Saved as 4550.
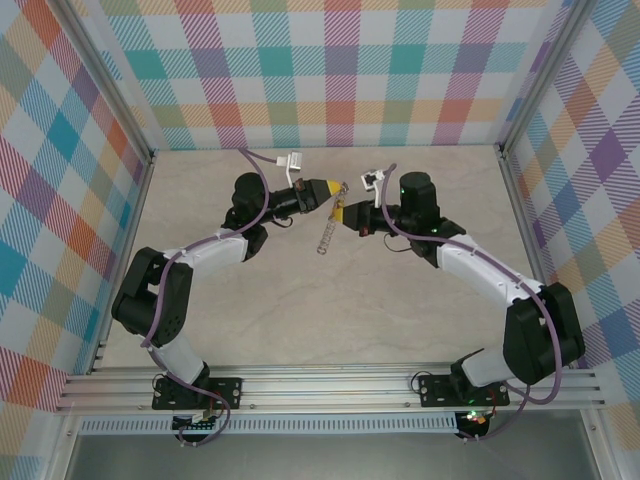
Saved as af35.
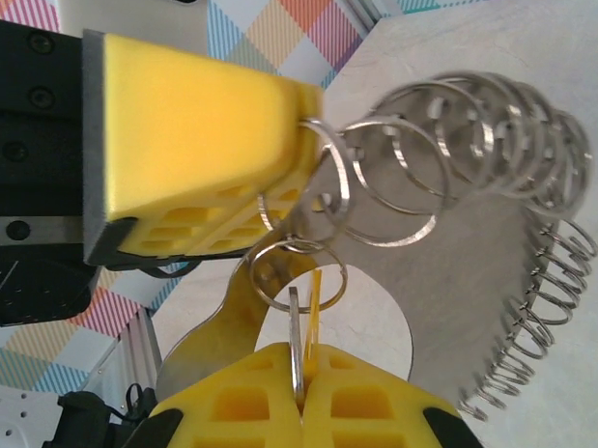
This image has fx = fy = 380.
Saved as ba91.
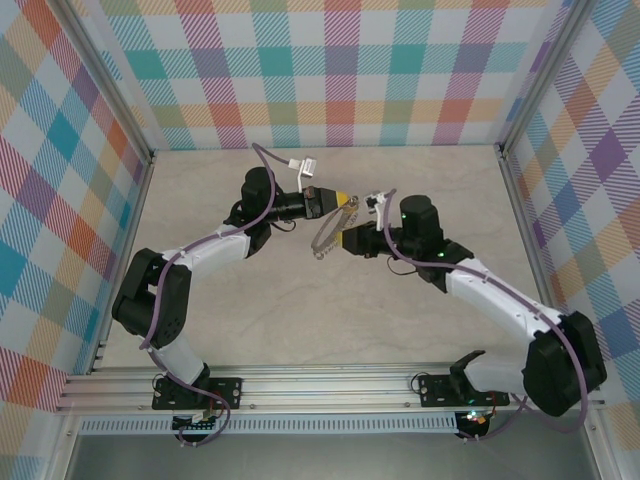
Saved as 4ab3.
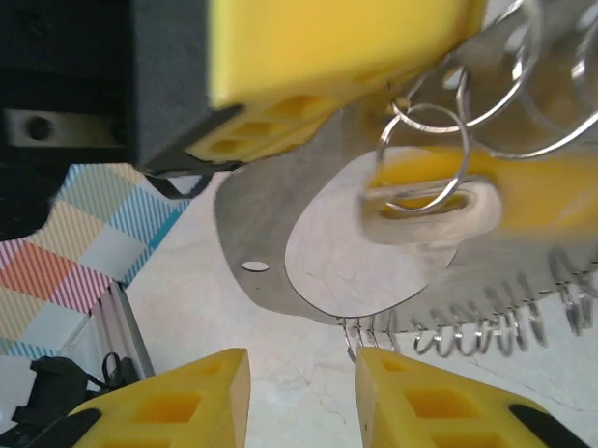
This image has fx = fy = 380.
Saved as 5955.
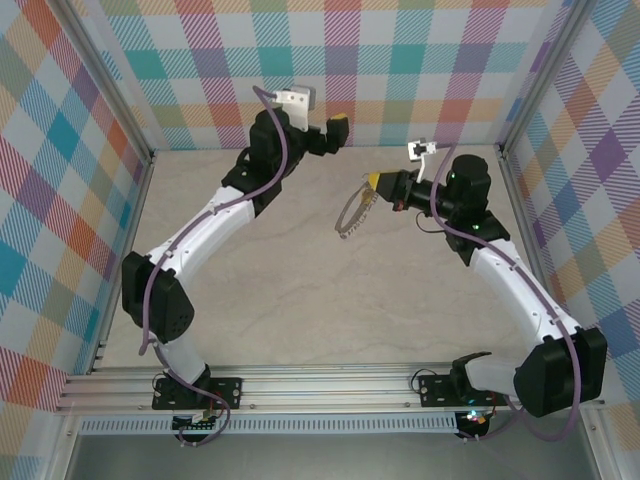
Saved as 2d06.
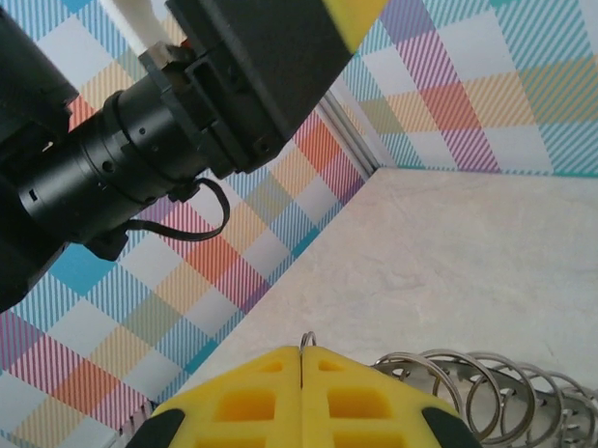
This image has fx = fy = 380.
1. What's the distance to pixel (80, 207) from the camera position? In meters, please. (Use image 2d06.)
0.192
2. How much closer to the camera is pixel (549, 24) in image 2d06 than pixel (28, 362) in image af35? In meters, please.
0.247
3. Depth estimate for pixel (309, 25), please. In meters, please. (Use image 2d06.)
0.121
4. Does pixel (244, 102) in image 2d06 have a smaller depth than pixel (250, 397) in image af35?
No
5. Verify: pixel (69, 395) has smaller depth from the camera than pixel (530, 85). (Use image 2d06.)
No
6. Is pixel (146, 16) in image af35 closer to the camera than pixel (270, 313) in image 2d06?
Yes
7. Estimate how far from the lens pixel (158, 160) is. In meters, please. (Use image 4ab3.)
0.079
